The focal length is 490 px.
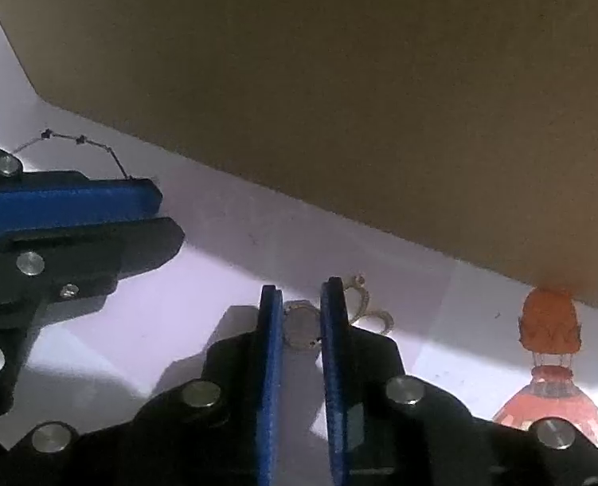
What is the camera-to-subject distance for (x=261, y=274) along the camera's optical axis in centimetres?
14.5

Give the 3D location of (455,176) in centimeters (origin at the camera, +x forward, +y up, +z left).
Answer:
(11.1, 1.5, -3.7)

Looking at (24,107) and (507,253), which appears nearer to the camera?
(507,253)

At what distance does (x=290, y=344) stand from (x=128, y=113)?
9.3 centimetres

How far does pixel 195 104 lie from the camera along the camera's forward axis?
0.437ft

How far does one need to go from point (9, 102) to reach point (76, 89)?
0.177ft

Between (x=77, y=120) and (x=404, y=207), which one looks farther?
(x=77, y=120)

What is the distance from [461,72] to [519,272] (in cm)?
7.6

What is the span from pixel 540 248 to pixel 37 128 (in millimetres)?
186

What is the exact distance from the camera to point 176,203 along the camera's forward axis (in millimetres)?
157

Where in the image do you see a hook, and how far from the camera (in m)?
(367, 303), 0.140 m

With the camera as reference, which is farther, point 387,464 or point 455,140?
point 455,140

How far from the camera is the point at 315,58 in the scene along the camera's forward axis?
0.317ft

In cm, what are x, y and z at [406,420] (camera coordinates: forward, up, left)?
(7.7, -3.0, -1.8)

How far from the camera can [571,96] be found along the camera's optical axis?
0.247 feet

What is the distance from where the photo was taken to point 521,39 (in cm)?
7.0

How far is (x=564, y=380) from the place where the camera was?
0.410ft

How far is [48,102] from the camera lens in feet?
0.592

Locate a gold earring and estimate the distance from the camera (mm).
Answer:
(300,327), 136 mm
